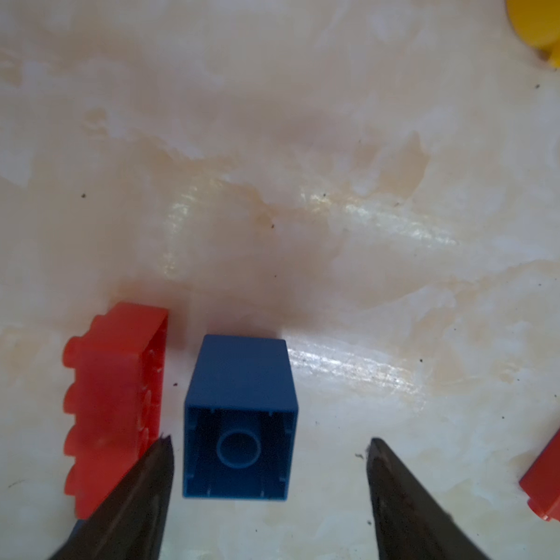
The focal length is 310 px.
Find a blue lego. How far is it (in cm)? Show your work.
Position in the image: (240, 413)
Edges: (184, 415), (296, 419)
Apparent size = sqrt((296 - 184)**2 + (419 - 415)**2) = 112 px
Actual size ~ 3.2 cm
Depth = focal length * actual size / apparent size = 310 * 3.2 / 112 = 8.9 cm
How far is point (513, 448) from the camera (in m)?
0.150
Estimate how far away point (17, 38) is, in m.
0.097
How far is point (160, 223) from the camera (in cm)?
11.4
